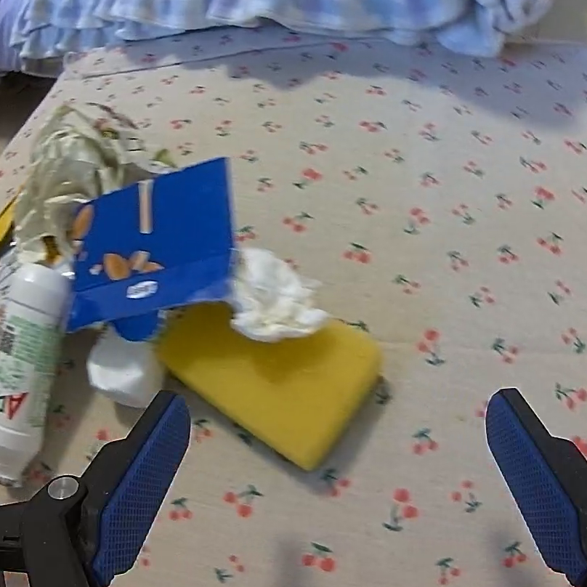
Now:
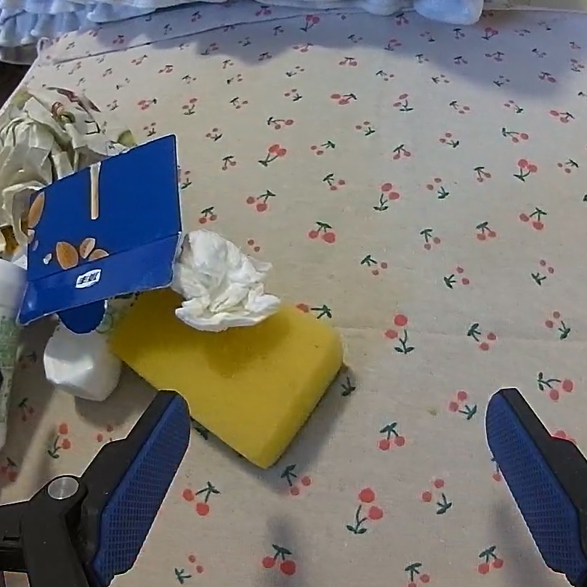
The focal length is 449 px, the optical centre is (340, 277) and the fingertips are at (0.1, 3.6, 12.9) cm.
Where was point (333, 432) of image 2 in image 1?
[371, 438]
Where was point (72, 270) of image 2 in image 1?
[123, 281]
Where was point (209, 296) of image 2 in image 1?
[262, 310]
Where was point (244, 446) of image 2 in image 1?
[289, 450]
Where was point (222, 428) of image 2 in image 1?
[267, 433]
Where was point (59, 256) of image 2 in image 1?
[109, 267]
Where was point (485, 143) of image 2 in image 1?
[506, 171]
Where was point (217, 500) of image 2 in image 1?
[259, 502]
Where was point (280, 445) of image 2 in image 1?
[323, 450]
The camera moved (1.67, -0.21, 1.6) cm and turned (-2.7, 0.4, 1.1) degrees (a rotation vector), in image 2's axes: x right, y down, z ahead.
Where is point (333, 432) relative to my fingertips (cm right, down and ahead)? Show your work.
Same point in image 1: (371, 438)
Lens distortion: small
Without the rotation = (371, 438) rotated by (2.7, -0.4, -1.1) degrees = (370, 414)
Shift in x = 370 − 333 = 37 px
Pixels from centre = 370 − 340 = 30 px
Depth = (focal length × move right − pixels from centre × move ahead) ÷ shift = (449 × 1.67 − 30 × 1.6) ÷ 37 = (749.83 − 48) ÷ 37 = 701.83 ÷ 37 = 19.0 cm
Right of the camera ≈ -0.3 cm
Down from the camera ≈ 6.9 cm
Offset = (right, down, depth) − fingertips = (-0.3, 6.9, 19.0) − (0.1, 3.6, 12.9) = (-0.4, 3.3, 6.1) cm
Is that point where the fingertips would close? no
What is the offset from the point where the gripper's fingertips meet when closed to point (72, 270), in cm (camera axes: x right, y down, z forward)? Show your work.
Same point in image 1: (123, 281)
Lens distortion: too large to triangulate
Depth by eye ≈ 17.0 cm
Right of the camera ≈ -11.7 cm
Down from the camera ≈ -0.3 cm
Offset = (right, down, depth) − fingertips = (-11.7, -0.3, 17.0) − (0.1, 3.6, 12.9) = (-11.8, -3.9, 4.1) cm
Is that point where the fingertips would close? no
